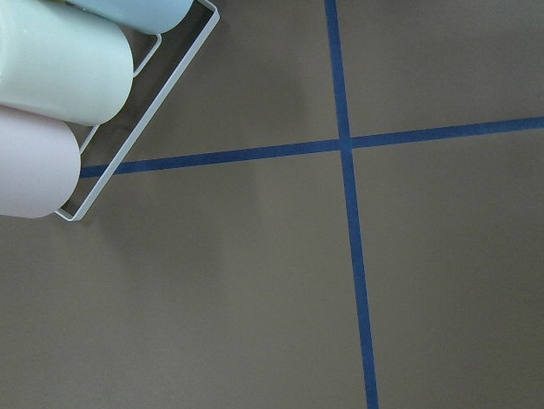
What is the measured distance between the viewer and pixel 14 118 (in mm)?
237

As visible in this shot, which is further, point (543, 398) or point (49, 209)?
point (543, 398)

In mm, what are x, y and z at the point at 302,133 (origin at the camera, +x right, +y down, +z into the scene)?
(27, -62, 356)

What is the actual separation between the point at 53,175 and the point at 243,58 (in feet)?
0.619

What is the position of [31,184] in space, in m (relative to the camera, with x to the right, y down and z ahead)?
(-0.147, -0.012, 0.246)

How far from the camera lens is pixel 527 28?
1.148 feet

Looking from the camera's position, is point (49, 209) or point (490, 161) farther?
point (490, 161)

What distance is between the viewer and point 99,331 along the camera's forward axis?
0.360 m

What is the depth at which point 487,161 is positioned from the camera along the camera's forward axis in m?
0.349

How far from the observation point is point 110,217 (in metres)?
0.361

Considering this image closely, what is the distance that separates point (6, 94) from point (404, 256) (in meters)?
0.309

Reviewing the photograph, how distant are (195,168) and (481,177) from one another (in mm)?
249

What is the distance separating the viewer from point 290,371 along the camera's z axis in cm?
35.3

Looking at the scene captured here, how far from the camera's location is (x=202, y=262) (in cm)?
35.7

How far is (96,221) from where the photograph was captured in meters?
0.362

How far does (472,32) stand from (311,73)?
0.471 feet

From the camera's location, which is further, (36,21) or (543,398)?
(543,398)

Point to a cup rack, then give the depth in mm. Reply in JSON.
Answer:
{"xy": [141, 105], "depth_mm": 360}
